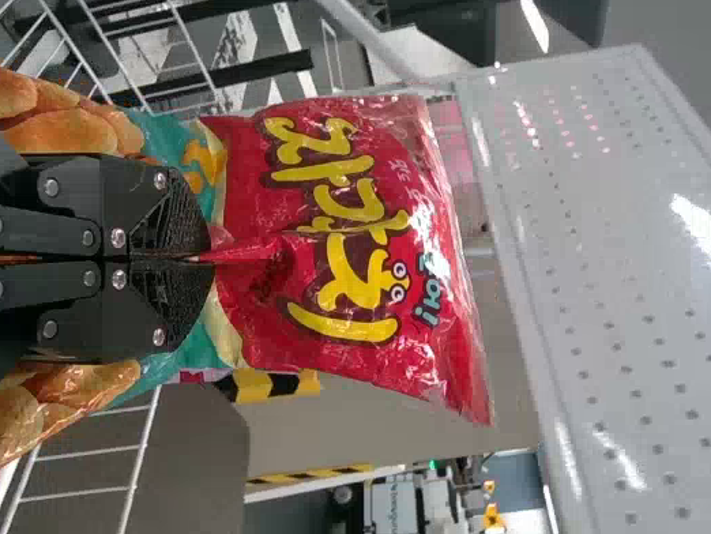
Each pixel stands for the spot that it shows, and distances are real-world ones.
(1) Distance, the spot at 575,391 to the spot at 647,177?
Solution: I get 0.19 metres.
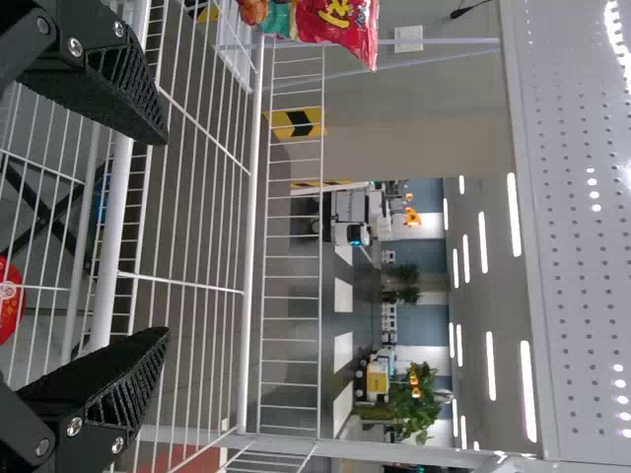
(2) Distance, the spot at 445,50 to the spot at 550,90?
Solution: I get 1.30 metres.
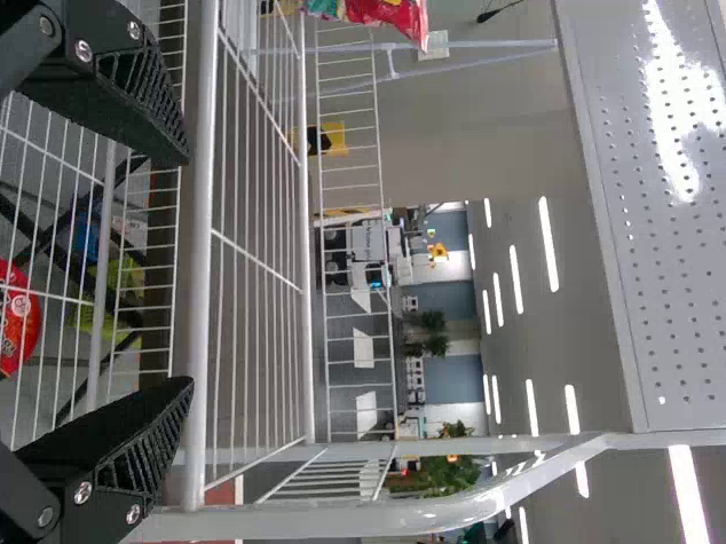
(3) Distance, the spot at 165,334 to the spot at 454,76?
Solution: I get 1.52 metres.
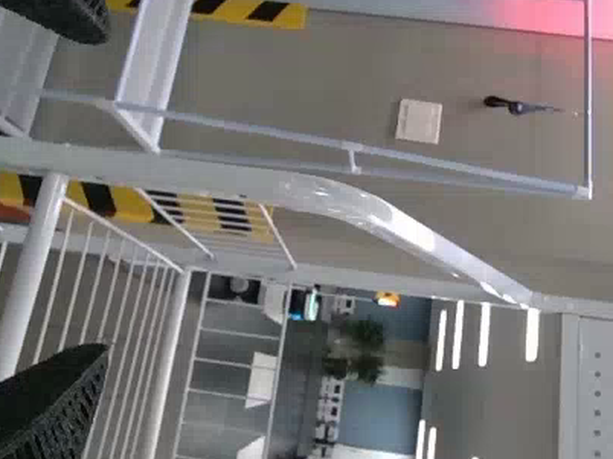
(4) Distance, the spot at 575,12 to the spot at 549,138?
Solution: I get 0.43 metres.
